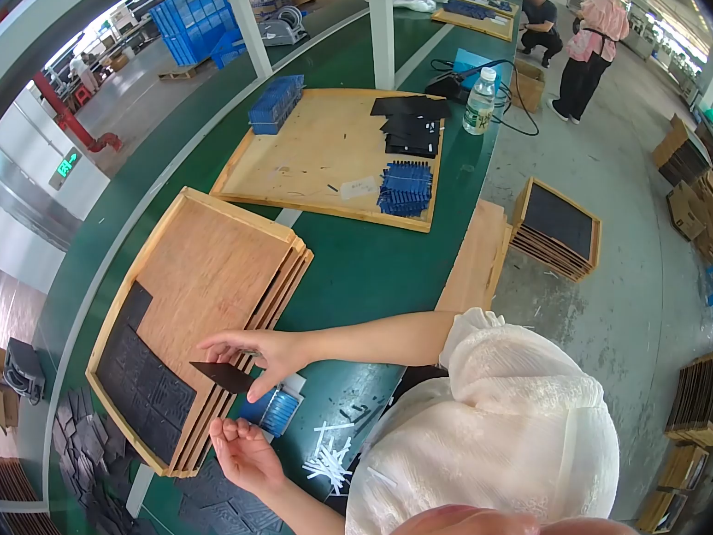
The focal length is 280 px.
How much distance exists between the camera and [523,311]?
3.681 feet

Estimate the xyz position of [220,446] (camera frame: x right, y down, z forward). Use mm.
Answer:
(-172, 231, 278)

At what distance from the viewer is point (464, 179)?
542mm

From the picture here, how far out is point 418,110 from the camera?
0.587 meters

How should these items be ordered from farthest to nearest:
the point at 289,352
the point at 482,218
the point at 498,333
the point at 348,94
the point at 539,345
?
the point at 482,218
the point at 348,94
the point at 289,352
the point at 498,333
the point at 539,345

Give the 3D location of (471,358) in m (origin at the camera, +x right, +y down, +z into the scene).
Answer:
(0.131, 0.103, 0.292)

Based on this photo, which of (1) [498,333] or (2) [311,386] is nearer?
(1) [498,333]

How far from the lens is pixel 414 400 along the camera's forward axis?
0.488 meters

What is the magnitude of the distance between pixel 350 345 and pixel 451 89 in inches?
27.47

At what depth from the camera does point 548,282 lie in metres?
1.148

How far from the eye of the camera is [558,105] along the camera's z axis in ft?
5.090

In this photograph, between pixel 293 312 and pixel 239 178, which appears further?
pixel 239 178

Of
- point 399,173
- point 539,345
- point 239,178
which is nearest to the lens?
point 539,345

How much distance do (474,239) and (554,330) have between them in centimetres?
68.2

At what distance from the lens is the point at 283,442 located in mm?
387

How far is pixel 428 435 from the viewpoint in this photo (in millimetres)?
281

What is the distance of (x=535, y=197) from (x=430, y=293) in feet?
3.374

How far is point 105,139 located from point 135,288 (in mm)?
2511

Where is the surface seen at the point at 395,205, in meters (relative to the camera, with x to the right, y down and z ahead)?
(0.070, -0.112, 0.499)

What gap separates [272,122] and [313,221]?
0.296m

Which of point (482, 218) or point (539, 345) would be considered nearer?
point (539, 345)

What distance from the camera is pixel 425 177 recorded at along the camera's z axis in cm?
50.8

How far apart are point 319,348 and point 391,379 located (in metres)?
0.140
